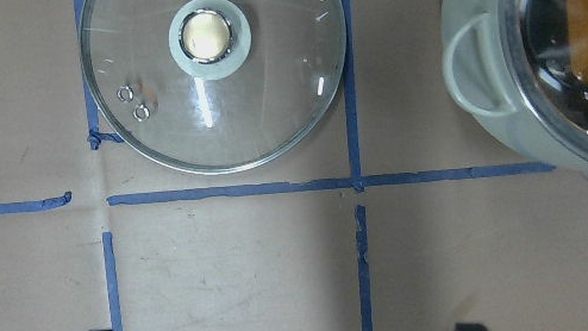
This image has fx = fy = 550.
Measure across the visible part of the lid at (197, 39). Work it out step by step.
Physical size ≈ 23.9 cm
Edges: (81, 39), (344, 39)
Size in pixels = 344 − 81 = 263 px
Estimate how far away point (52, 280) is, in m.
0.533
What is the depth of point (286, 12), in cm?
49.5
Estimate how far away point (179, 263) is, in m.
0.526
